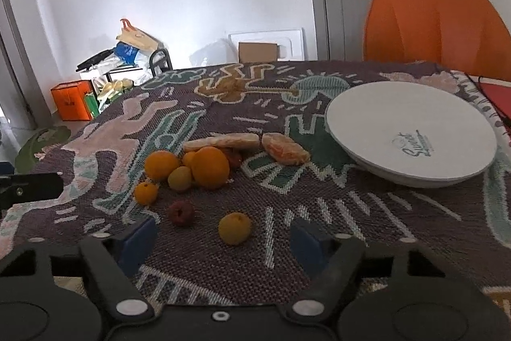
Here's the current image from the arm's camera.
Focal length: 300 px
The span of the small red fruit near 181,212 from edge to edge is 26 millimeters.
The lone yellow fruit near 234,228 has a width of 30 millimeters.
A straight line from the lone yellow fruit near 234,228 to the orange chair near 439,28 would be 806 millimeters long.
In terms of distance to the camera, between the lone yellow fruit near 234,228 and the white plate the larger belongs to the white plate.
